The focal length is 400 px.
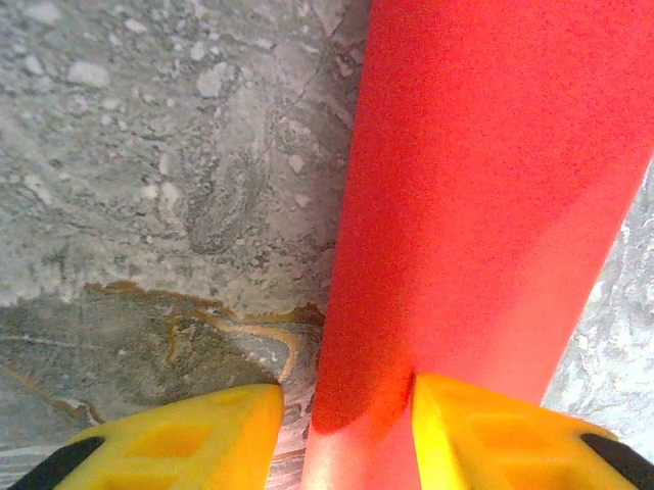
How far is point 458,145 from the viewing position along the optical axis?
7.3 cm

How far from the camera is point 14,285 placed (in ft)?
0.195

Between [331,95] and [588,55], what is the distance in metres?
0.053

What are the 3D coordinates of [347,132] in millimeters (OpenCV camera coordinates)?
(3, -20, 70)

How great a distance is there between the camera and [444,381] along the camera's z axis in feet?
0.274

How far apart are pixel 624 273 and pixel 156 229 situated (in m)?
0.137

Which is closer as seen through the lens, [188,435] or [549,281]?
[188,435]

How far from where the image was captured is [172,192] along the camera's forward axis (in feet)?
0.206

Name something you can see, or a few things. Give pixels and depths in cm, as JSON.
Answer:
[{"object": "paper", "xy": [480, 174], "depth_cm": 7.8}]

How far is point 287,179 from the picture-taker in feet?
0.227

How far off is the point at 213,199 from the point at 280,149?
0.045 feet

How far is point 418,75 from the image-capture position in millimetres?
65

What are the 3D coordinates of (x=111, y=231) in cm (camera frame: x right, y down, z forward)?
(-3.4, -0.2, 6.2)

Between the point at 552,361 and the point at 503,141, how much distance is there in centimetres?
8.1

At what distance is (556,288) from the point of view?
0.343ft

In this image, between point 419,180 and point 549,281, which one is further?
point 549,281

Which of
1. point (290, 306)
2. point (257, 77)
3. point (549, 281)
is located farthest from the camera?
point (549, 281)

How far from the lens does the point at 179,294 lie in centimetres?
7.0
